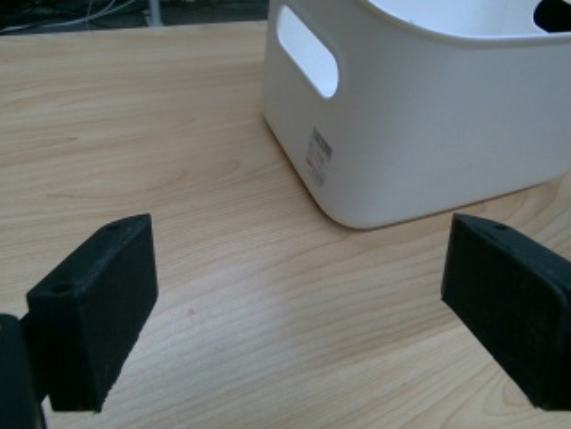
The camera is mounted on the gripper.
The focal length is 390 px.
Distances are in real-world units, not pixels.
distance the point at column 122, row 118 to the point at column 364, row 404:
28.4 cm.
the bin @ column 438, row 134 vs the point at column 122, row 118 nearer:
The bin @ column 438, row 134.
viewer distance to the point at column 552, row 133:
26.9 cm.
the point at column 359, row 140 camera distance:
22.0 cm.
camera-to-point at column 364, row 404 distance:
20.9 cm.
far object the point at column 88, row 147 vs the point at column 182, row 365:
The point at column 88, row 147.
